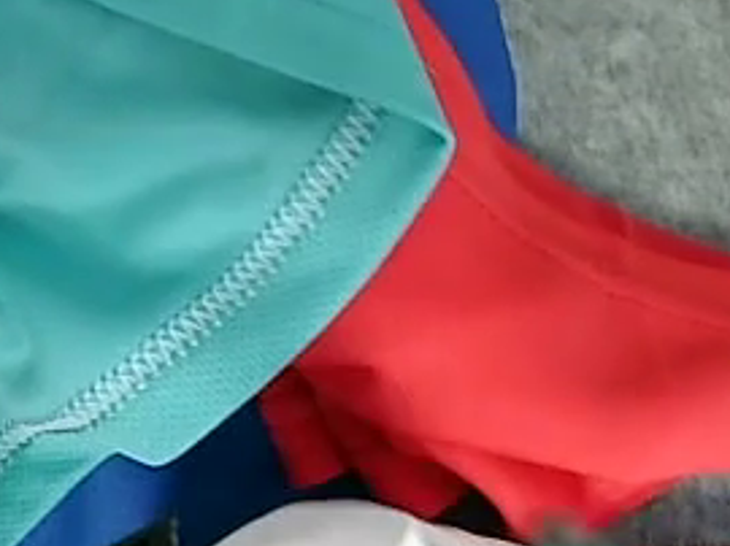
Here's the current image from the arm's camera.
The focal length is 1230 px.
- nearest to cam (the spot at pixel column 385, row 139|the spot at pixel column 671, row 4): The spot at pixel column 385, row 139.
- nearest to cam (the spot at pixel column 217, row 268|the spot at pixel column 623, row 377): The spot at pixel column 217, row 268.
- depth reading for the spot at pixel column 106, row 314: 18.6 cm.
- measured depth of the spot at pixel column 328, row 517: 21.2 cm.
